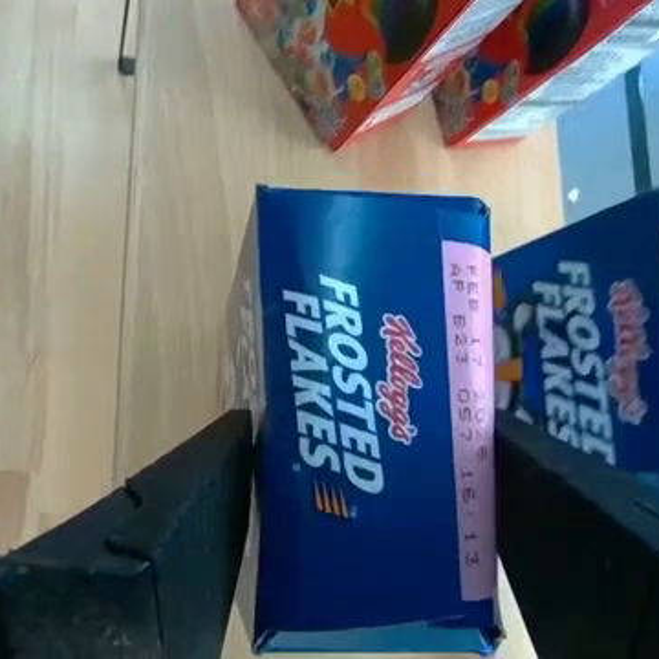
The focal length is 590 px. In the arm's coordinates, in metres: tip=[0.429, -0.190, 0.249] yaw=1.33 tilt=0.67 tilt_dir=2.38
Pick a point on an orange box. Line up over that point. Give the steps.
Orange box: pixel (363, 54)
Where the gripper would land: (372, 430)
Gap right in the image: about 0.025 m
Gap up in the image: about 0.123 m
Image right, in the arm's axes = (cos(yaw), sin(yaw)) = (cos(1.33), sin(1.33)) = (0.238, 0.971)
Image up, in the arm's axes = (-sin(yaw), cos(yaw)) = (-0.971, 0.238)
Move = gap right * image right + gap up * image up = 0.025 * (0.238, 0.971) + 0.123 * (-0.971, 0.238) = (-0.113, 0.054) m
New position = tip + move = (0.429, -0.190) + (-0.113, 0.054) = (0.316, -0.136) m
Distance to move = sqrt((-0.113)^2 + 0.054^2) = 0.125 m
Lined up before moving (within 0.02 m)? 0.125 >= 0.02, so no
